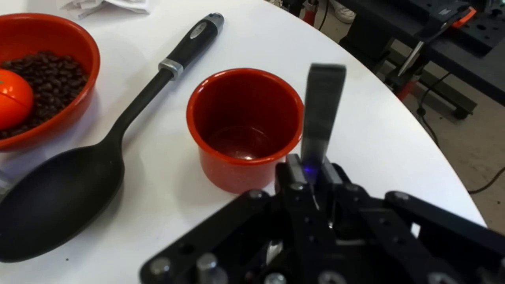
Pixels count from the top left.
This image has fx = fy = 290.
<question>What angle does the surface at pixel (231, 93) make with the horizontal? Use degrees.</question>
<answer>About 89°.</answer>
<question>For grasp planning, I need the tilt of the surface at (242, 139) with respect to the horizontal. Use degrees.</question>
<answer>About 5°.</answer>
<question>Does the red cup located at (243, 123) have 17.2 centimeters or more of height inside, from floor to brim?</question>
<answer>No.</answer>
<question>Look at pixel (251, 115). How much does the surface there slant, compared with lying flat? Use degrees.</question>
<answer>About 89°.</answer>
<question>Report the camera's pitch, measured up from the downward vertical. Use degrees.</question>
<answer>About 30°.</answer>
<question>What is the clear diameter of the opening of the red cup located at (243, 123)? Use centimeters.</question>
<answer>About 8.3 centimeters.</answer>
